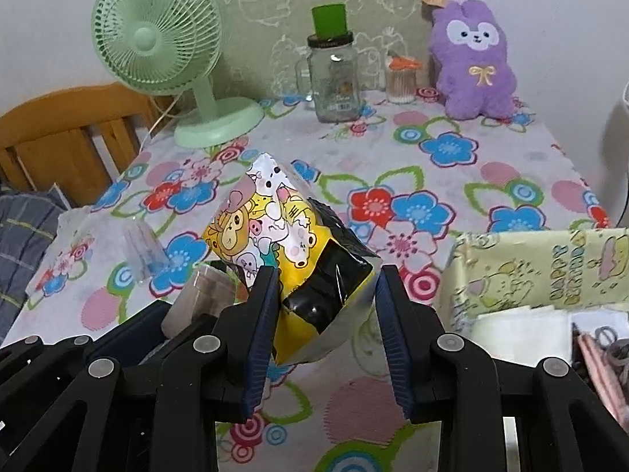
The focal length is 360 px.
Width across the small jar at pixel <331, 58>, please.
7.1 cm.

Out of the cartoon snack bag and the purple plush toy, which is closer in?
The cartoon snack bag.

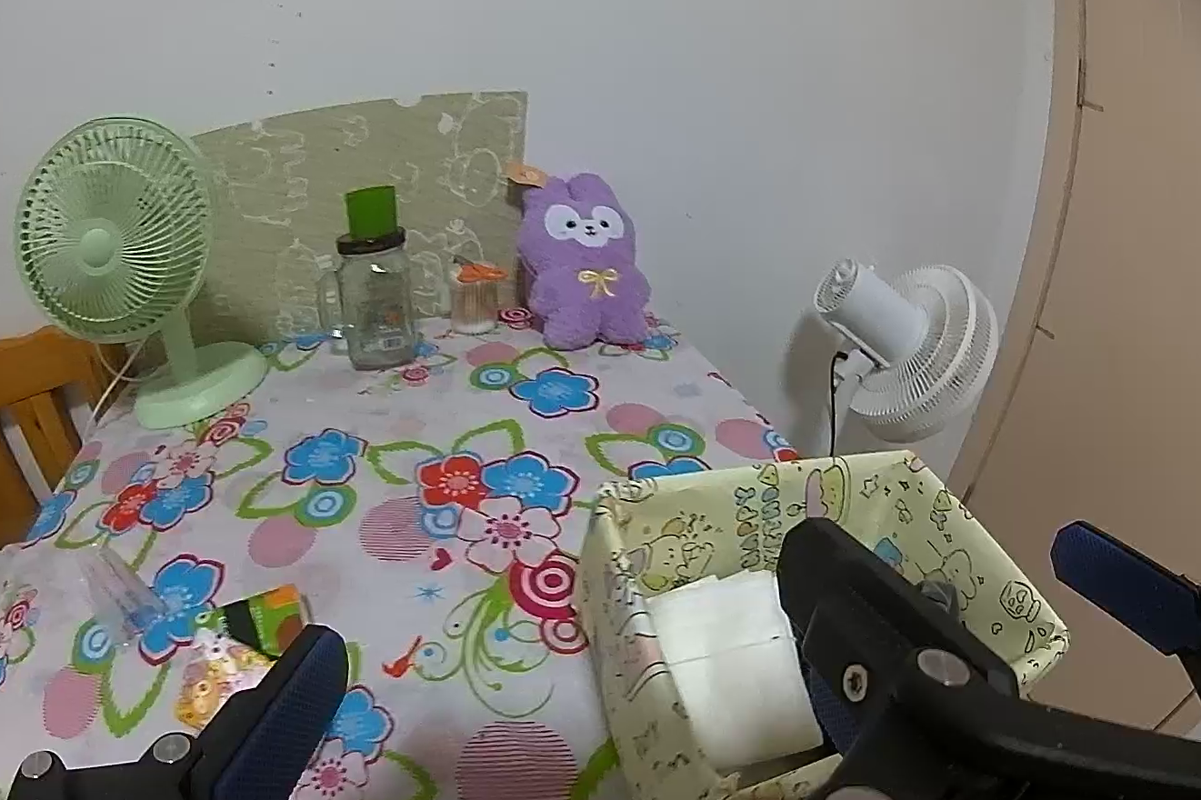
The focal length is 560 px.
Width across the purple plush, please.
12.3 cm.

